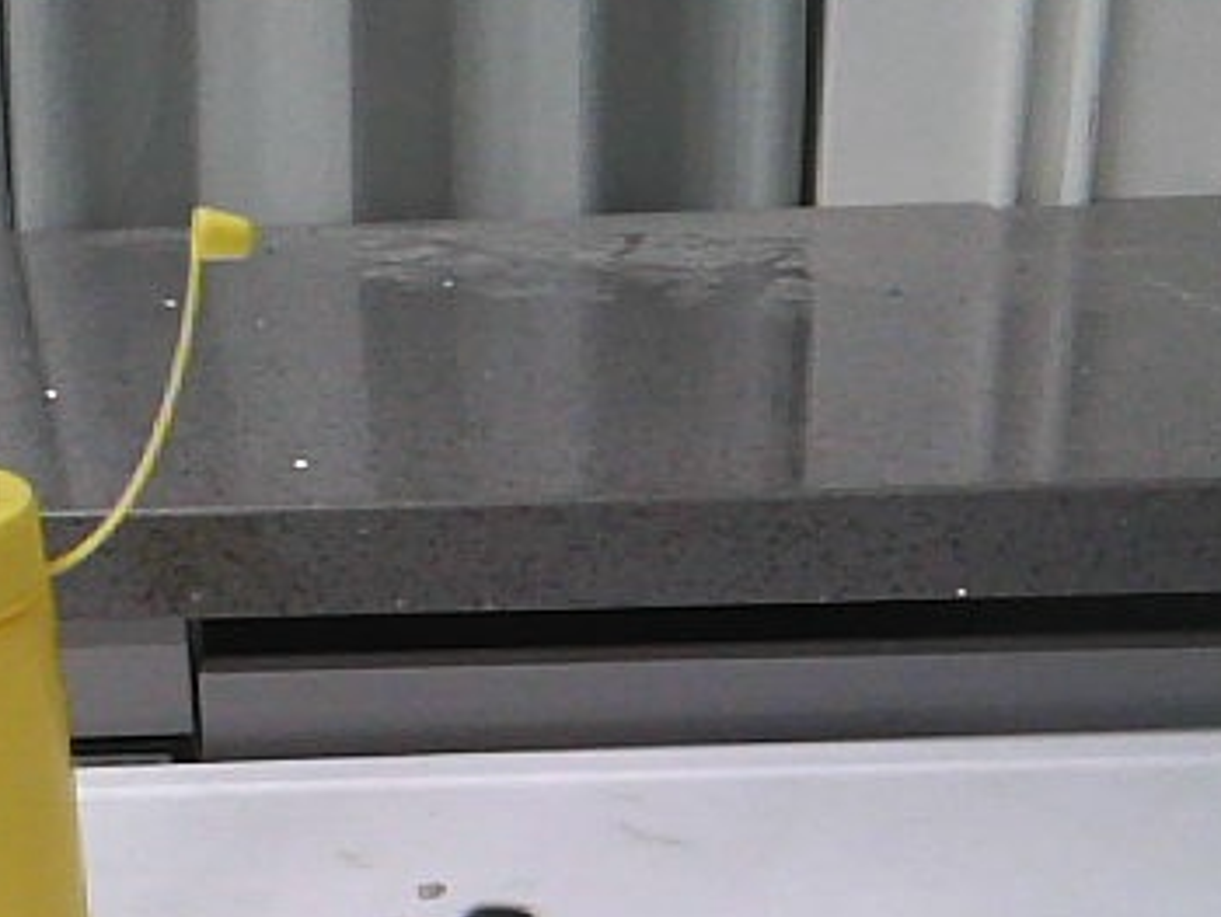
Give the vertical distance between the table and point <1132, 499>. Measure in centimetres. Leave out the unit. 8.7
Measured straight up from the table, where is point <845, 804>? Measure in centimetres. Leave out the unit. 0.0
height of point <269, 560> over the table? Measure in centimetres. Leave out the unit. 7.6
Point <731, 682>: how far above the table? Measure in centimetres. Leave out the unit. 2.0
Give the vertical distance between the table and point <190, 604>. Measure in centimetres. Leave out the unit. 6.1
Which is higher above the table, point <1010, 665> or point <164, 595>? point <164, 595>
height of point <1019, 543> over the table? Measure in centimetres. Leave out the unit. 7.4
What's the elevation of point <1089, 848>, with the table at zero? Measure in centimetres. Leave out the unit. 0.0
